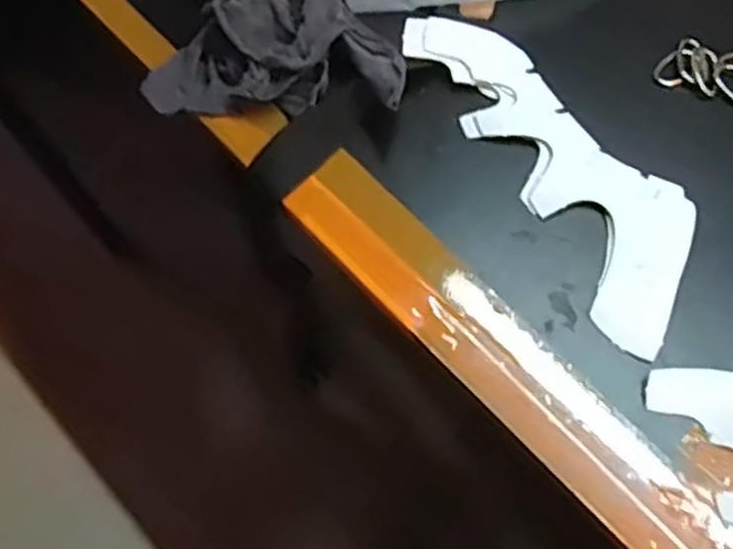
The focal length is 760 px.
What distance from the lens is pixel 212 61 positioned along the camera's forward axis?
1.466 ft

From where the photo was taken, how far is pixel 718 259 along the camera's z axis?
0.390 metres

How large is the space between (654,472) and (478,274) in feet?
0.428

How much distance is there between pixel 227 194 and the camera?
1.134 meters

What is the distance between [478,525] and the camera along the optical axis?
92.2cm

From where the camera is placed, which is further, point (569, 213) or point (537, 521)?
point (537, 521)

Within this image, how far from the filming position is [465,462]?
95.1cm

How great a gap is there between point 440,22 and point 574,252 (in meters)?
0.159

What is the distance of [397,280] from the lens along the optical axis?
0.404 m

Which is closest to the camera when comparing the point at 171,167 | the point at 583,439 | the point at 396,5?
the point at 583,439

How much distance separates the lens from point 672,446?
357mm

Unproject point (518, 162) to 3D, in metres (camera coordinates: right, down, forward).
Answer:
(0.086, -0.063, 0.421)

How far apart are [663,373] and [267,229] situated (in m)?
0.807

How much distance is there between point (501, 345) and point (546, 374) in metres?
0.027

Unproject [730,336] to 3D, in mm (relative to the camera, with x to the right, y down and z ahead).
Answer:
(186, 32, 373)

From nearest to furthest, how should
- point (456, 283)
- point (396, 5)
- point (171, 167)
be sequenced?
point (456, 283) → point (396, 5) → point (171, 167)

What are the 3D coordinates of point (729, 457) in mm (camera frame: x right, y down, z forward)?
(173, 87, 351)

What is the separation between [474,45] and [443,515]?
0.665 m

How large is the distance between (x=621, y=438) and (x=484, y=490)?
59.8 cm

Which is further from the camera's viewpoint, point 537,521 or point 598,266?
point 537,521

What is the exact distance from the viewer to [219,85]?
444mm

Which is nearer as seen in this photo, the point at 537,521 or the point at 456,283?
the point at 456,283

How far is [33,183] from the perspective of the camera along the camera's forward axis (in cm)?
122.8
